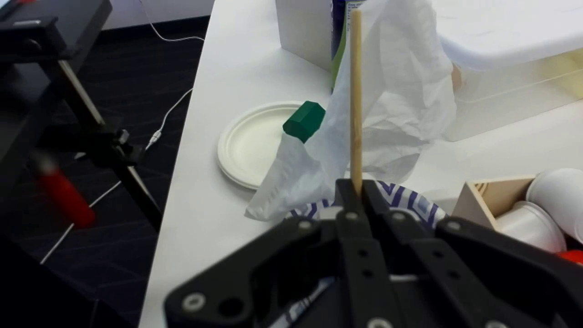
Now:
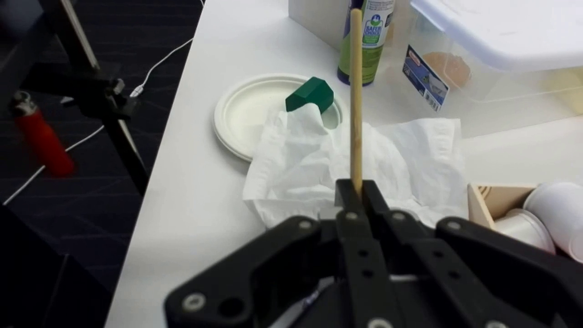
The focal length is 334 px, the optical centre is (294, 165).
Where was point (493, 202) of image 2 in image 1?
[493, 197]
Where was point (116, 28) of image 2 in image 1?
[131, 80]
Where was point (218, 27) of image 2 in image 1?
[216, 67]
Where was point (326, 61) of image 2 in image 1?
[319, 84]
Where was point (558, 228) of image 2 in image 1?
[562, 215]
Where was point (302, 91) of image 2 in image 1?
[297, 116]
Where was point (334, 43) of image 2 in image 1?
[324, 65]
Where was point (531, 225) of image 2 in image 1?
[536, 216]
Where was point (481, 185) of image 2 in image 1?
[478, 182]
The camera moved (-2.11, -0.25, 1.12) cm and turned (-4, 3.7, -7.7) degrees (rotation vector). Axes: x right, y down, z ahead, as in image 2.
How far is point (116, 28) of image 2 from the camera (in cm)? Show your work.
In image 1: (131, 80)
Lens distortion: small
Without the rotation = (131, 80) rotated by (4, -3.7, 7.7) degrees = (115, 27)
Shift in x = 115 - 116 = -1 px, too small to triangulate
Estimated depth ≈ 205.1 cm
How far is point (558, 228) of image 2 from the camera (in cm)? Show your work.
In image 1: (562, 215)
Lens distortion: small
Without the rotation = (562, 215) rotated by (4, -3.7, 7.7) degrees = (519, 222)
Shift in x = 519 - 558 = -39 px
Pixels from centre = 519 - 294 = 225 px
Depth = (focal length · move right - pixels from centre · move ahead) / shift = (334 · (-2.11) - 225 · 1.12) / (-39) = (-704.74 - 252) / (-39) = -956.74 / (-39) = 24.5 cm
